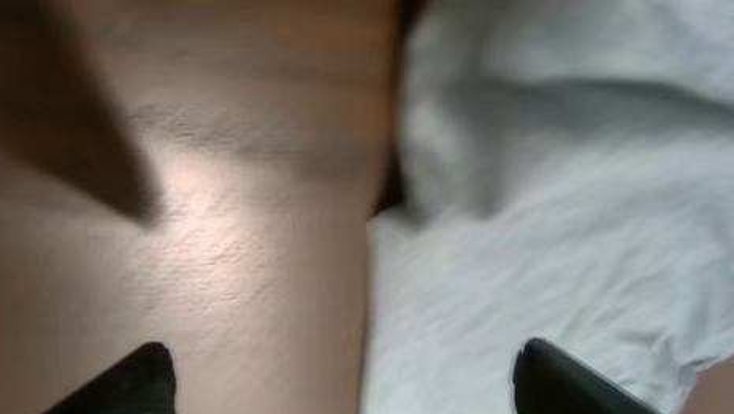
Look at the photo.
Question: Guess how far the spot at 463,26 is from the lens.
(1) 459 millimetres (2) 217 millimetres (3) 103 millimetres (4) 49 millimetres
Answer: 3

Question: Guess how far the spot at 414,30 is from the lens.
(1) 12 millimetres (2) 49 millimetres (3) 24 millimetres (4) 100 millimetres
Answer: 4

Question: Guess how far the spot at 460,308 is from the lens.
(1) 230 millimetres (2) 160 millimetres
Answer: 2

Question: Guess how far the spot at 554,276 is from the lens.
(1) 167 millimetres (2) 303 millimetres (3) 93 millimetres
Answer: 1

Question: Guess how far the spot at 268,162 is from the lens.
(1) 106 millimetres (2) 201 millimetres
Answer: 1

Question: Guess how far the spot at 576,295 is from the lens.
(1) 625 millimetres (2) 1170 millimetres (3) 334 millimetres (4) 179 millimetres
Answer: 4

